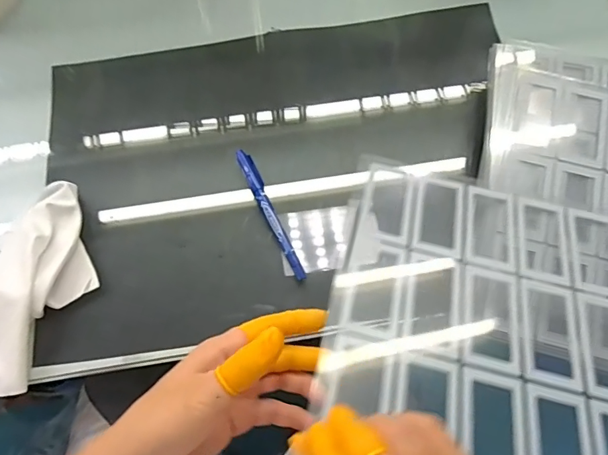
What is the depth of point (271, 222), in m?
0.422
